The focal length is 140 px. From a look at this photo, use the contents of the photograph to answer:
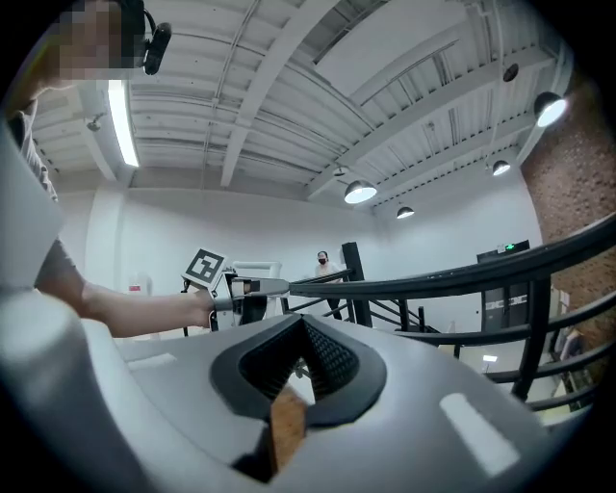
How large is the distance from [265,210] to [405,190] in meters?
4.662

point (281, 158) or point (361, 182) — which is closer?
point (361, 182)

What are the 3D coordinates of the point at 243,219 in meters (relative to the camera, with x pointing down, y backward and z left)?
(-0.431, -2.419, 1.087)

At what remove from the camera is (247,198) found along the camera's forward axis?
2529mm

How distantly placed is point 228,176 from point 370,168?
293.1 centimetres

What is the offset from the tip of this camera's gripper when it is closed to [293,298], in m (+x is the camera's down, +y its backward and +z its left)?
(0.998, -2.535, 0.218)

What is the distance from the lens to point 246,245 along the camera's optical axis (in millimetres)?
2381

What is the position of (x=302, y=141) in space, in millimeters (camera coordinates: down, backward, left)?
(-1634, -2032, 35)

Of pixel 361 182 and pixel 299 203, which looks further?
pixel 299 203

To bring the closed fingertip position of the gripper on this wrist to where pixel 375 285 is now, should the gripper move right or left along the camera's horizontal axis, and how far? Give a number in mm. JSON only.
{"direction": "right", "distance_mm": 280}

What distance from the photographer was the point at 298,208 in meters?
3.184

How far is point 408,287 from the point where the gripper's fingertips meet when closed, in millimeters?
479

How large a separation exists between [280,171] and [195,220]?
1783 millimetres

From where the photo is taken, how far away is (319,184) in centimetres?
301.3

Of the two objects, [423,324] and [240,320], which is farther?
[423,324]

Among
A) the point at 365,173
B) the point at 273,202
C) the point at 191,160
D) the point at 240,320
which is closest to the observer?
the point at 240,320

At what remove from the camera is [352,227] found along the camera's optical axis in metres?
4.271

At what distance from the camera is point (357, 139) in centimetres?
209.1

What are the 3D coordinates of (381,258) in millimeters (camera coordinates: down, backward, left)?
(561, -5035, -2864)

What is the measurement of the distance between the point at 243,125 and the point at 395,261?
18.713 feet

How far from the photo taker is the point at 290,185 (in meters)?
3.176

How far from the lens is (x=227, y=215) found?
89.36 inches

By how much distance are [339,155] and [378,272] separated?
3999 millimetres

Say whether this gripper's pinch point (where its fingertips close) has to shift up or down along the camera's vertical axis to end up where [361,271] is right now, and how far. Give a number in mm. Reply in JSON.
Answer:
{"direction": "down", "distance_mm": 307}

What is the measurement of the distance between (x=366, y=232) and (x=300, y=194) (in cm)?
272.1

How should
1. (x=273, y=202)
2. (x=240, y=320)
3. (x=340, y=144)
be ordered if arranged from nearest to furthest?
(x=240, y=320) < (x=340, y=144) < (x=273, y=202)

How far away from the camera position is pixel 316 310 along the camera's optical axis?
114.11 inches
